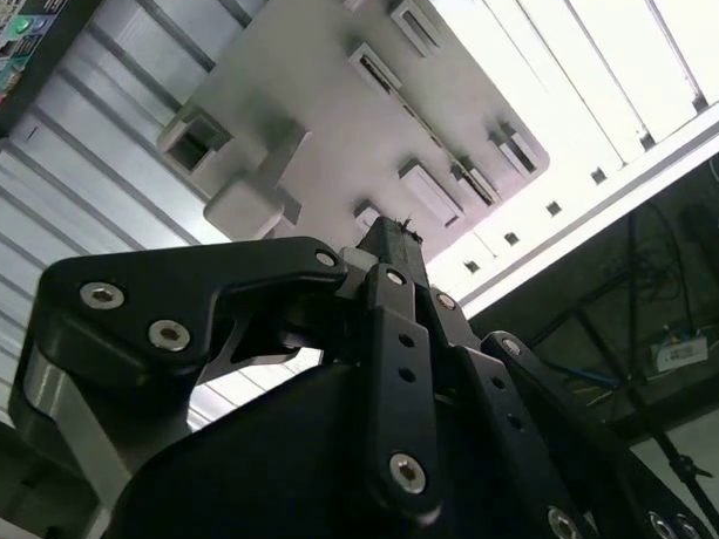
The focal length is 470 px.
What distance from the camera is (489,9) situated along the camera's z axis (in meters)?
0.30

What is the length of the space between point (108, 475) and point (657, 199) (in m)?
1.43

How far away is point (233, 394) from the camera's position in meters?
0.48

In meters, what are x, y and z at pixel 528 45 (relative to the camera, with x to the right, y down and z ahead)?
(0.114, -0.152, 0.312)

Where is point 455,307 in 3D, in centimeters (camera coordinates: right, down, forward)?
(2.7, 1.1, 12.9)

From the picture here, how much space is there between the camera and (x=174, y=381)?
69mm

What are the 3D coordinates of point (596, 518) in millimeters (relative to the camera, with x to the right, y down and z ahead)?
(44, 47, 86)

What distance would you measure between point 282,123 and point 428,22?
120 mm

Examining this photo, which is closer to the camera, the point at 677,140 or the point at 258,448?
the point at 258,448

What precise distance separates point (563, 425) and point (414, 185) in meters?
0.26

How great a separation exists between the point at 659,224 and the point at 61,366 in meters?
1.46

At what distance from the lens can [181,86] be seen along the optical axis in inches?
12.90

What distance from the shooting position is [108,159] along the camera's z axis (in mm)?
354

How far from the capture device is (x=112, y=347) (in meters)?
0.07

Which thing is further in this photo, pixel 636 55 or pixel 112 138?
pixel 112 138

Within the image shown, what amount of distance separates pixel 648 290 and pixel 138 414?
5.084 ft

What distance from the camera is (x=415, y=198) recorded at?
358mm

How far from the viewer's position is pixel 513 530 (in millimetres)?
65

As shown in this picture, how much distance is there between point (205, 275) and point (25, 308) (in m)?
0.44

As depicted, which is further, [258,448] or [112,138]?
[112,138]

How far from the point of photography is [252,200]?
0.22 m

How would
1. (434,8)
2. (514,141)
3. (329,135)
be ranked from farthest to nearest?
1. (329,135)
2. (514,141)
3. (434,8)

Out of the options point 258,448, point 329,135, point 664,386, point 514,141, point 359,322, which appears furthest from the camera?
point 664,386
